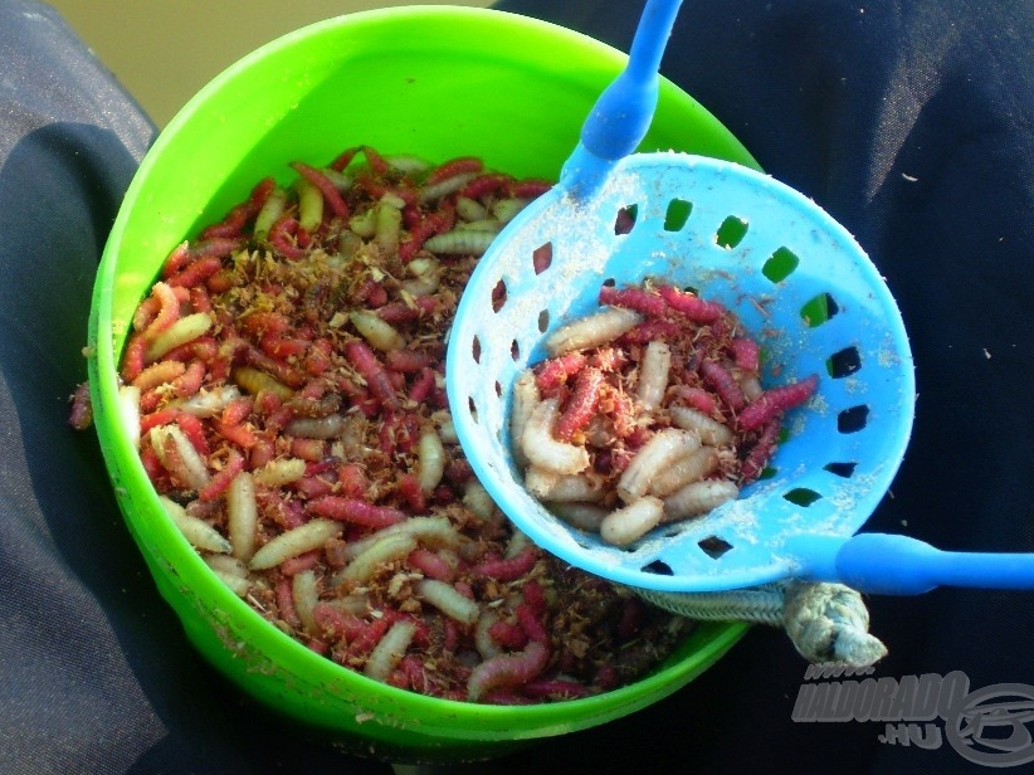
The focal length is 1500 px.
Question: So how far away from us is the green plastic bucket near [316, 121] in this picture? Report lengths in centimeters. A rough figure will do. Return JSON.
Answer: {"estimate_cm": 23}

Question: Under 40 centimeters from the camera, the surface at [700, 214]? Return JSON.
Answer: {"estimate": true}

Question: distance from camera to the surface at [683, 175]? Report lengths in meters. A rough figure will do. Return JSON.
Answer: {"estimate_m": 0.20}

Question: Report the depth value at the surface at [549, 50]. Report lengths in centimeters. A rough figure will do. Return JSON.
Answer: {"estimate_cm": 22}

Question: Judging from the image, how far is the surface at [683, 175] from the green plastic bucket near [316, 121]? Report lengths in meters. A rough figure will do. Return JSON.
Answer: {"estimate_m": 0.06}

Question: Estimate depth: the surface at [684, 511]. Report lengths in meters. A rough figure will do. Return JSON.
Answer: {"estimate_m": 0.20}

